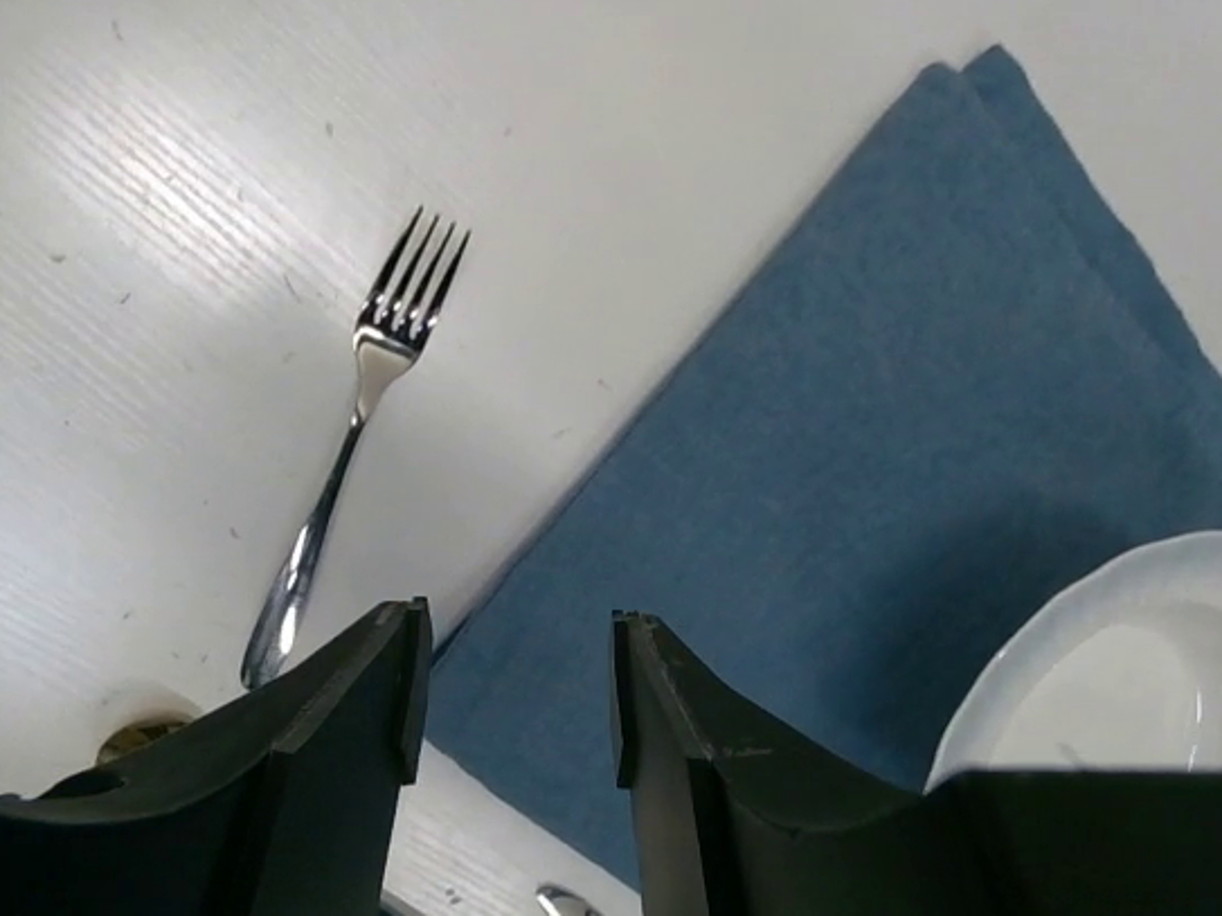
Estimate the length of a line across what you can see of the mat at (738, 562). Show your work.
Real span ≈ 39.4 cm
Edges: (462, 766), (1148, 262)
Apparent span = √((1148 − 462)² + (766 − 262)²) = 851 px
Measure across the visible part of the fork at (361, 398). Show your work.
Real span ≈ 18.7 cm
Edges: (241, 670), (441, 220)
Apparent span = √((441 − 241)² + (670 − 220)²) = 492 px
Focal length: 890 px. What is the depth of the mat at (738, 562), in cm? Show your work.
Depth = focal length × real span / apparent span = 890 × 39.4 / 851 = 41.2 cm
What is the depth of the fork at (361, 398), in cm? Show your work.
Depth = focal length × real span / apparent span = 890 × 18.7 / 492 = 33.8 cm
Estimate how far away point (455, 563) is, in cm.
35.7
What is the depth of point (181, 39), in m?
0.289
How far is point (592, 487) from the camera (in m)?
0.362
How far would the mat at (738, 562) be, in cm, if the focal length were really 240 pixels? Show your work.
Depth = focal length × real span / apparent span = 240 × 39.4 / 851 = 11.1 cm
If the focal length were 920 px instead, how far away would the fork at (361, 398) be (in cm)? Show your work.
Depth = focal length × real span / apparent span = 920 × 18.7 / 492 = 35.0 cm
